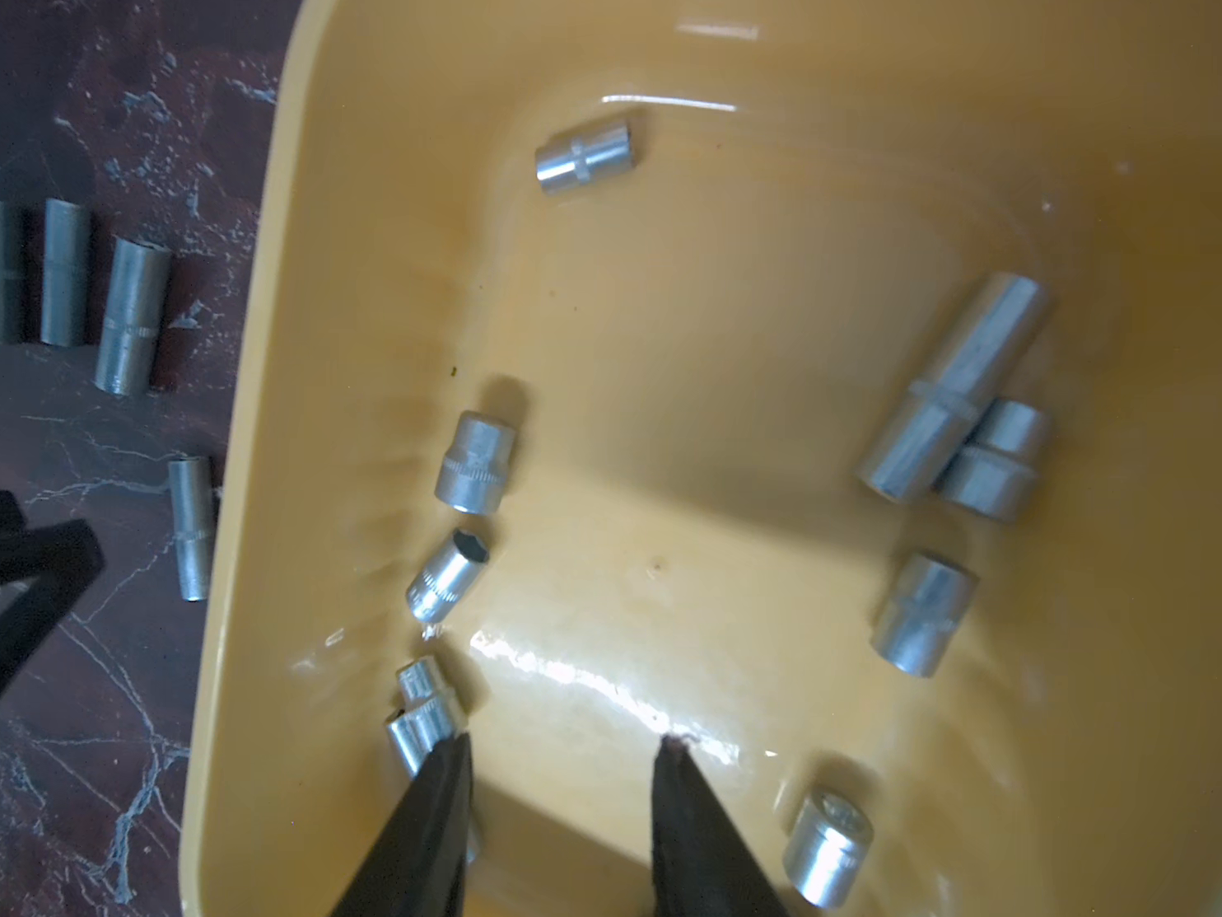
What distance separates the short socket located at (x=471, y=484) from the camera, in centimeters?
About 14.5 centimeters.
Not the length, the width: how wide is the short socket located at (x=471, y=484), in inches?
Something like 0.7 inches.
